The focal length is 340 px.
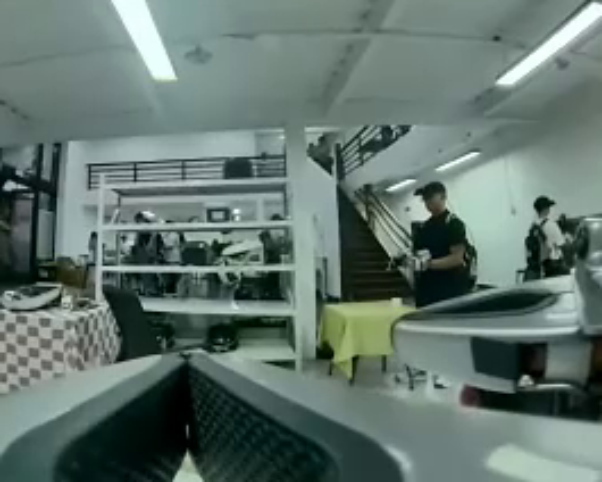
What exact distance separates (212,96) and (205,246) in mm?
1742

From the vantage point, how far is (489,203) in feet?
19.621

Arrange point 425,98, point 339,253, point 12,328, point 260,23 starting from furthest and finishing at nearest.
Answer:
point 339,253
point 425,98
point 260,23
point 12,328

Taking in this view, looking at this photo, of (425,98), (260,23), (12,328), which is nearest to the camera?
(12,328)

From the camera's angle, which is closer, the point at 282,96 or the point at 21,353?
the point at 21,353

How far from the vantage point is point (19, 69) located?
2.245 metres

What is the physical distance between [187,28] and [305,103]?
6.661ft

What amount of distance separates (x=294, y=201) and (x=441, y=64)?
2.169 metres

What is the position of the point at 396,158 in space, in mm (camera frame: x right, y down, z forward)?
(1738, -1437, 6204)

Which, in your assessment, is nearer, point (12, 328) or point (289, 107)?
point (12, 328)

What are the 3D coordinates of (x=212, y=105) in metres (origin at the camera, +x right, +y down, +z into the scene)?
(-1.025, -1.652, 3.871)

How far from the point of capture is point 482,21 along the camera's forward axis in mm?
2650

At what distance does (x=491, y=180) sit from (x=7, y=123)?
7.616 metres

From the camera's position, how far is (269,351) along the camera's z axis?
3.582 m

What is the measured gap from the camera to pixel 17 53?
2017 millimetres

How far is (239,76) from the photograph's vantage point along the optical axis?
10.639 ft

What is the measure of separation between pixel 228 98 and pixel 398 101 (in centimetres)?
218.7

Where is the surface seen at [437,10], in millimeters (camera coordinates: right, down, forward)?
(1210, -1788, 2477)

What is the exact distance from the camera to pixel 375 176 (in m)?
6.372

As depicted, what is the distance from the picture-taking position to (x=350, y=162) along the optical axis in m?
6.554

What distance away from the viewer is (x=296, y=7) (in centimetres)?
230.2

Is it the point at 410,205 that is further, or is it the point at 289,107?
the point at 410,205

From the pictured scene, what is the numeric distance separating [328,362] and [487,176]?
436.7 cm
